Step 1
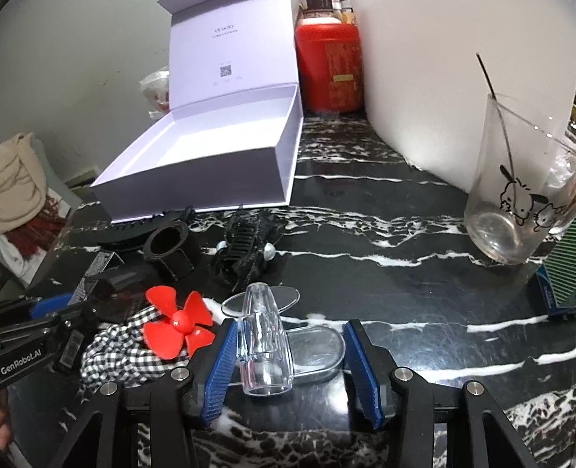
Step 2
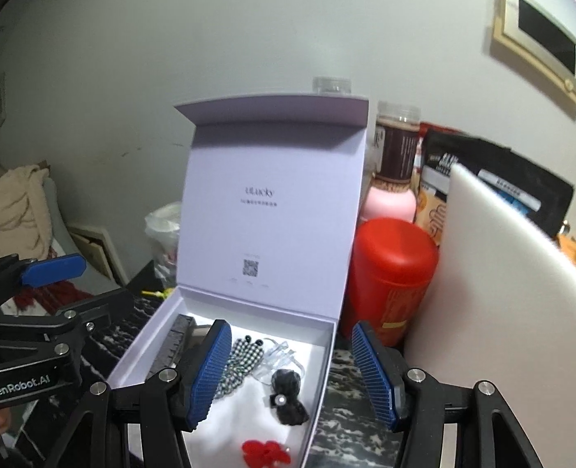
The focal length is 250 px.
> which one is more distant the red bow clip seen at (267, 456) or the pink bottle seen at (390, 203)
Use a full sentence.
Between the red bow clip seen at (267, 456) and the pink bottle seen at (390, 203), the greater distance from the camera belongs to the pink bottle.
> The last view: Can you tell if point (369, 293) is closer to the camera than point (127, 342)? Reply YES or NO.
YES.
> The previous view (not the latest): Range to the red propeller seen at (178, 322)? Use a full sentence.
Looking through the camera, the red propeller seen at (178, 322) is about 12.2 cm away.
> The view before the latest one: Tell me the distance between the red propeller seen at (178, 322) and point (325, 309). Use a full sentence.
A string stretched from the red propeller seen at (178, 322) to point (325, 309) would measure 8.6 cm.
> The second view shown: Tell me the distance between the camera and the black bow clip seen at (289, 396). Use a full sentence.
The black bow clip seen at (289, 396) is at a depth of 21.6 cm.
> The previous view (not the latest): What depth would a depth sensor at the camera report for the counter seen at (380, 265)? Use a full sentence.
The z-distance from the camera to the counter seen at (380, 265) is 16.4 cm.
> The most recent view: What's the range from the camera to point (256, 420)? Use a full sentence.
The depth of point (256, 420) is 21.8 cm.
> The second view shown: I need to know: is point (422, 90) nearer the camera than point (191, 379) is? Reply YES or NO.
NO.
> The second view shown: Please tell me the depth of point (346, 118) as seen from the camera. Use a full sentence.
Point (346, 118) is at a depth of 24.8 cm.
